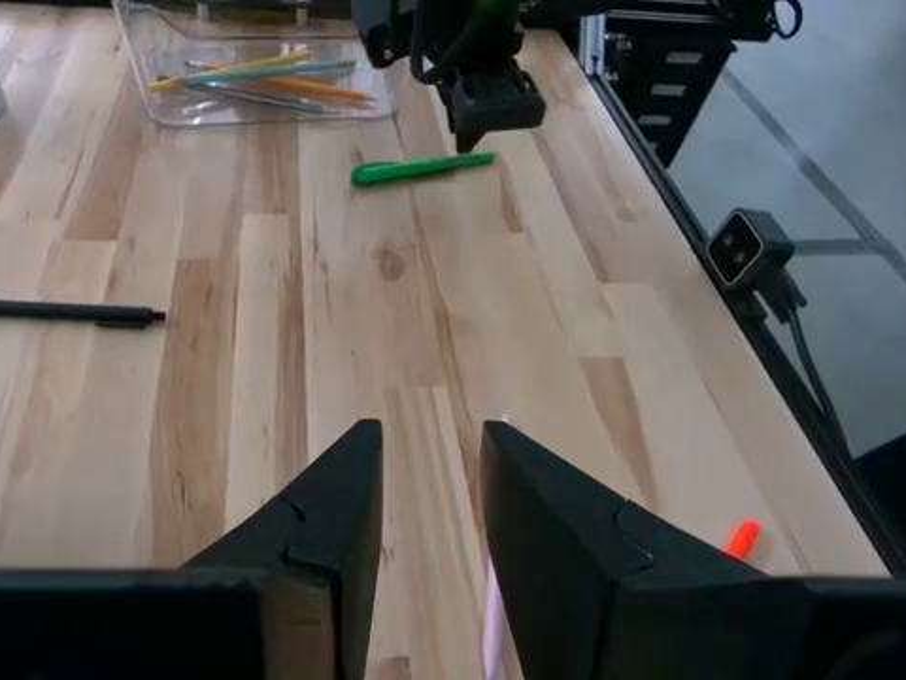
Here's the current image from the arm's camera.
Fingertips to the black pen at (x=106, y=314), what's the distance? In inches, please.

Roughly 13.5 inches.

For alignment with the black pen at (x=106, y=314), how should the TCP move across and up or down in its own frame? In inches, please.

Left by 7.5 inches, then down by 2.4 inches.

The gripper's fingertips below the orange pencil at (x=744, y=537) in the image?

No.

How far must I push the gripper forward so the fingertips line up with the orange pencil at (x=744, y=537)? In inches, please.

Roughly 7.1 inches.

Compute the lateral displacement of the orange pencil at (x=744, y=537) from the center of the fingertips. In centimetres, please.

Right by 18.6 centimetres.

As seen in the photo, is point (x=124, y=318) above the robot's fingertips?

Yes.

